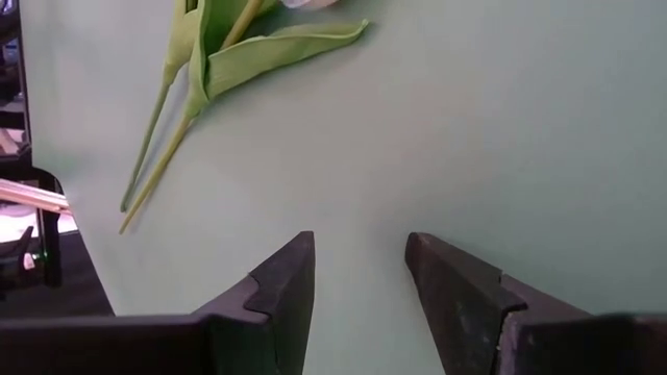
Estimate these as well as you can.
Judging by eye, the spot at (353,228) is 5.1 in from the camera.
The photo places the spot at (463,288) at a depth of 2.9 in.
From the lens, the spot at (237,104) is about 6.7 in away.
